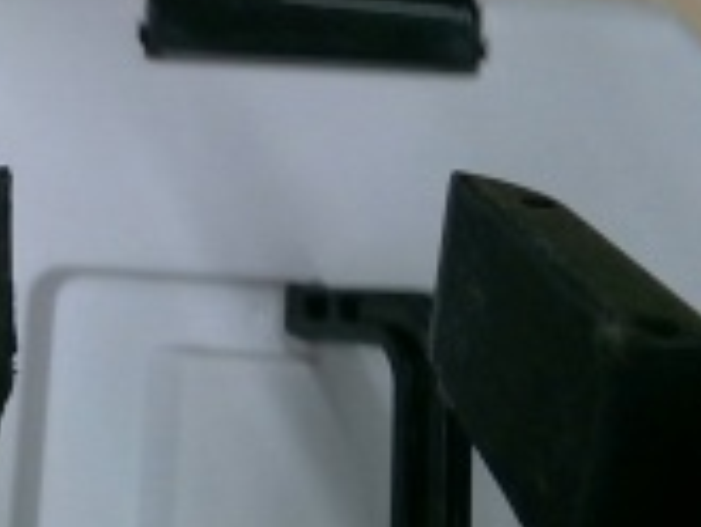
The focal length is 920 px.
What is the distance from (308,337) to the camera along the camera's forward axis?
0.612ft

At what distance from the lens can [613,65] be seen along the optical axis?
0.202 m

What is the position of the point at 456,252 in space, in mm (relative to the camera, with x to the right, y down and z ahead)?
(11, -1, 106)

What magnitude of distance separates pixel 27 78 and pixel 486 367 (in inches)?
4.82

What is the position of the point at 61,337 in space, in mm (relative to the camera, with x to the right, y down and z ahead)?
(-58, 16, 182)

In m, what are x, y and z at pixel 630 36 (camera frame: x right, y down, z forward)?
(0.056, -0.047, 0.203)

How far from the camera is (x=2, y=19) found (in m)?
0.179

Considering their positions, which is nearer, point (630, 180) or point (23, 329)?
point (23, 329)

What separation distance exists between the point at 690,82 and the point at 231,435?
0.117 m

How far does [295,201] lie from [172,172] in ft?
0.084

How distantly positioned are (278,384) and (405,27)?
0.251 feet

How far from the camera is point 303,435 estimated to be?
189 mm

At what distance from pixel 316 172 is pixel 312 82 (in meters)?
0.018

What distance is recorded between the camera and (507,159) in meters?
0.197

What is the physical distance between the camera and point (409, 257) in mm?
192

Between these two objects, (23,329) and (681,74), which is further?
(681,74)

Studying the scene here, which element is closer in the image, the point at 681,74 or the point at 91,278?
the point at 91,278

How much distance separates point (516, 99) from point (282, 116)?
47 millimetres

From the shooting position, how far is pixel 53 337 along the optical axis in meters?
0.182

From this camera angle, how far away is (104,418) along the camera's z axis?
0.602ft

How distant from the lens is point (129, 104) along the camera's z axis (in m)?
0.183
